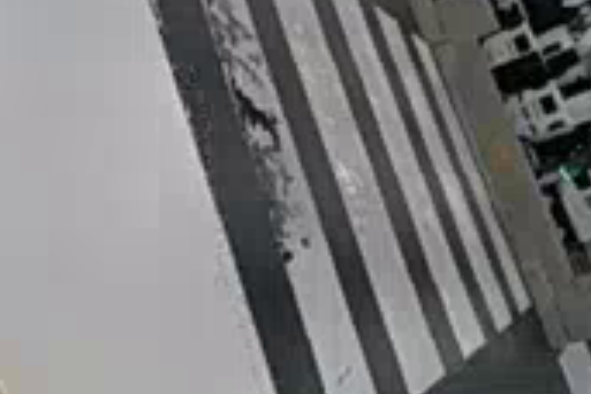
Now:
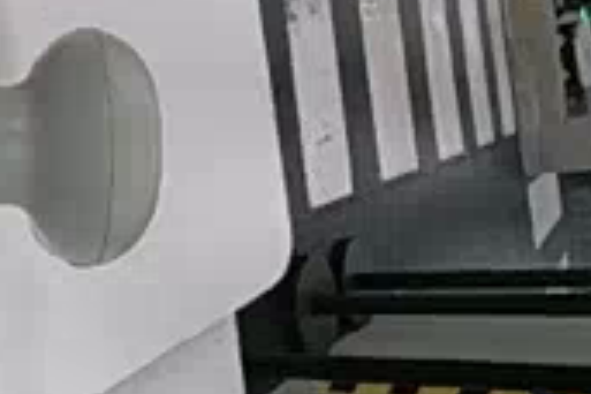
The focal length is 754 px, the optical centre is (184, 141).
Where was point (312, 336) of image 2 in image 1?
out of view
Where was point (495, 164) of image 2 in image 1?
[520, 345]
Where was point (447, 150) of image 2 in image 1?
[469, 345]
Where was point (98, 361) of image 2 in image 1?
out of view
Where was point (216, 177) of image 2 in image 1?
out of view
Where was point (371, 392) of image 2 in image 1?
out of view
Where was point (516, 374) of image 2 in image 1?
out of view
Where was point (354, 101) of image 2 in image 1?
[366, 324]
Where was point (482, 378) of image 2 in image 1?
out of view
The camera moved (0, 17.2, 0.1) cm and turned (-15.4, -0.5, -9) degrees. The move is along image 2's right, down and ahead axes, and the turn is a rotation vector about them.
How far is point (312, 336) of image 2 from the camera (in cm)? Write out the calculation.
Match in image 1: out of view, so can't triangulate
Depth by eye ≈ 228.4 cm
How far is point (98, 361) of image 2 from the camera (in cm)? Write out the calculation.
Match in image 1: out of view, so can't triangulate
Depth by eye ≈ 38.7 cm
